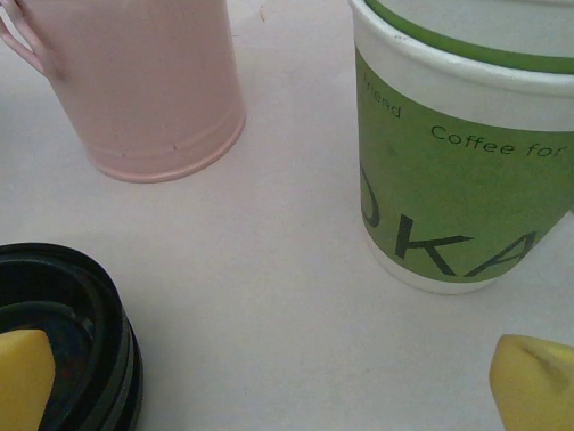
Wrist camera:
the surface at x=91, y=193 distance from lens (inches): 8.6
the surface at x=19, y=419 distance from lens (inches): 3.3
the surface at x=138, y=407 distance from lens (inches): 5.7
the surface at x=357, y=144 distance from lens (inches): 9.1
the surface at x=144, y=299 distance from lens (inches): 7.2
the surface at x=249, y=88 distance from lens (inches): 10.4
